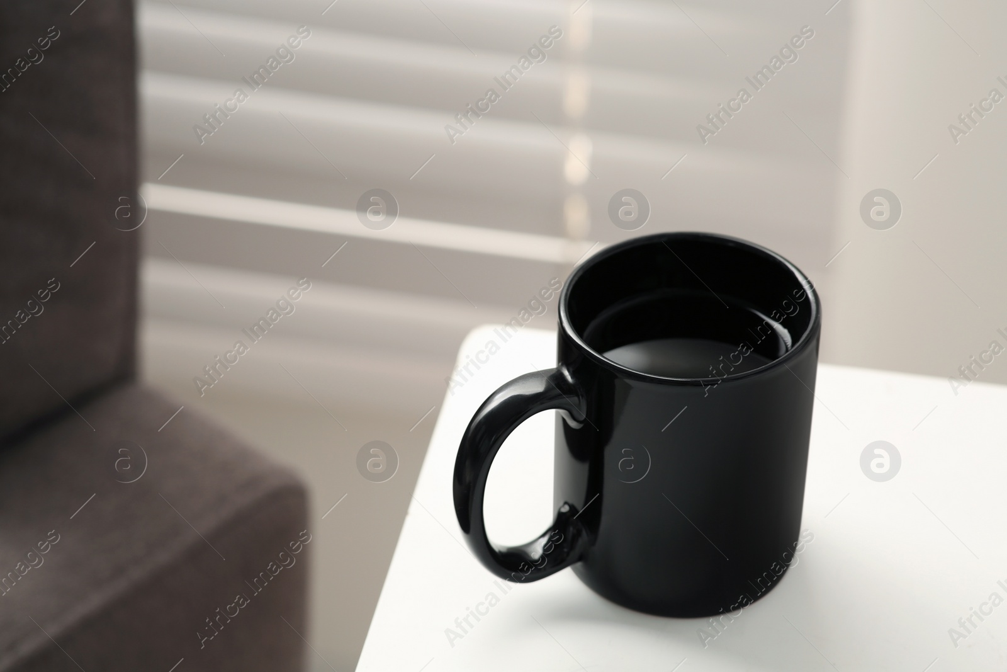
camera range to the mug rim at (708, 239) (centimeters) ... 48.8
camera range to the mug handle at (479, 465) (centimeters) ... 44.5
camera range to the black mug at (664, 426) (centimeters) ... 43.6
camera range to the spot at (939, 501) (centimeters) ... 52.6
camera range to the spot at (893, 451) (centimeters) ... 55.1
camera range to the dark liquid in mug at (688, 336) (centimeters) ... 49.1
